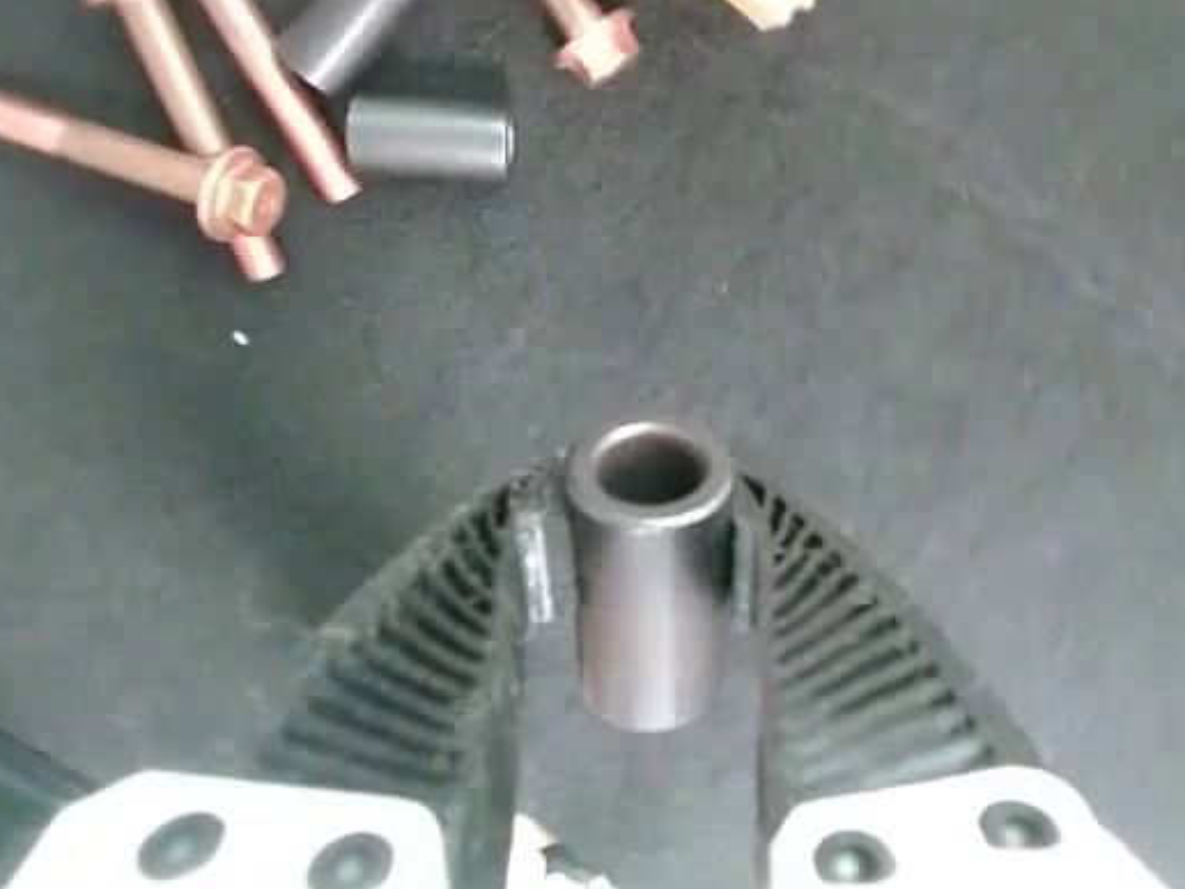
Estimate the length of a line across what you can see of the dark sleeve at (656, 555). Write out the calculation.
True size ≈ 4.2 cm
Edges: (644, 420), (672, 729)
Size in the image = √((672 - 644)² + (729 - 420)²) = 310 px
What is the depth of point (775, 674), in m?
0.096
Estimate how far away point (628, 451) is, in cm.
12.9
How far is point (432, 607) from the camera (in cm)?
10.3
